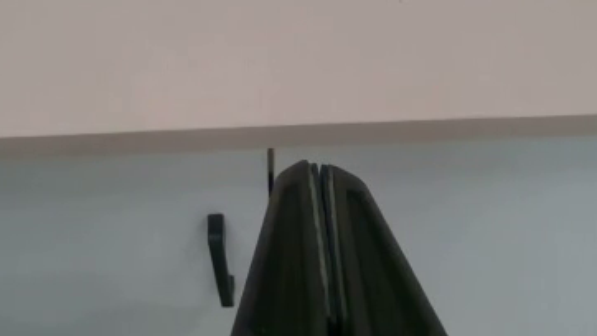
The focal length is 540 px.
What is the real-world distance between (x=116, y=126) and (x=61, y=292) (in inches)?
8.16

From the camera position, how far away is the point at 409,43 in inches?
13.94

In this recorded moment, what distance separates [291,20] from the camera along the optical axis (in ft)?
1.209

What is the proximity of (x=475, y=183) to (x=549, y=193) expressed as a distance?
0.054 m

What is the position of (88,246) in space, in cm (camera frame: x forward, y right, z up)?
(39.6, -15.8, -5.9)

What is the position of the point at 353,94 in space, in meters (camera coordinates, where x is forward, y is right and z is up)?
(0.322, 0.033, 0.043)

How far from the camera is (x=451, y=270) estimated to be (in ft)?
1.461

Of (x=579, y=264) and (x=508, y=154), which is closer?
(x=508, y=154)

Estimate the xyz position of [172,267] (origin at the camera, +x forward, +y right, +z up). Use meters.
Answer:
(0.427, -0.101, -0.081)

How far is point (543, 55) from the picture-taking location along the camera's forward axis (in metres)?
0.349

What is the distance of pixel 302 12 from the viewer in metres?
0.377

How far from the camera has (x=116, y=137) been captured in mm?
308

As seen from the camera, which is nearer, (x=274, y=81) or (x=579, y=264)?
(x=274, y=81)

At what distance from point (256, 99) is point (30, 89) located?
0.434 ft

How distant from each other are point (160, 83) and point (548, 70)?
236mm

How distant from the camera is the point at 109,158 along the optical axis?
0.333 metres

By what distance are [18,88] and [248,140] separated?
0.452 feet

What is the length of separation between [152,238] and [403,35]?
0.229 meters

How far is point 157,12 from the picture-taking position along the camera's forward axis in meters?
0.371

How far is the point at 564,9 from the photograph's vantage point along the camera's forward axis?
1.256ft
